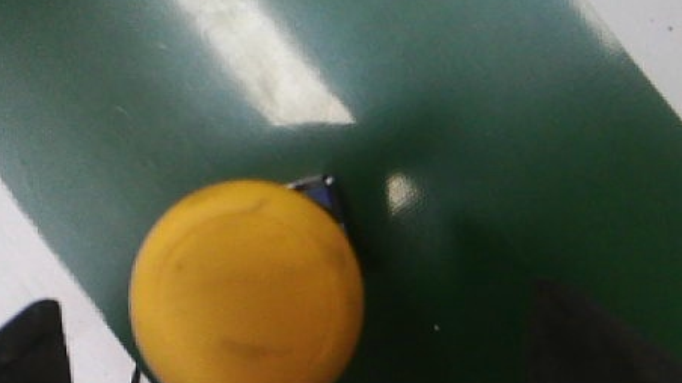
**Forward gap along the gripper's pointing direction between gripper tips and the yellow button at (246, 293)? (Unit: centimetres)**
0.5 cm

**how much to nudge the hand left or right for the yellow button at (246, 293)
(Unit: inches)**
left: 0.4 in

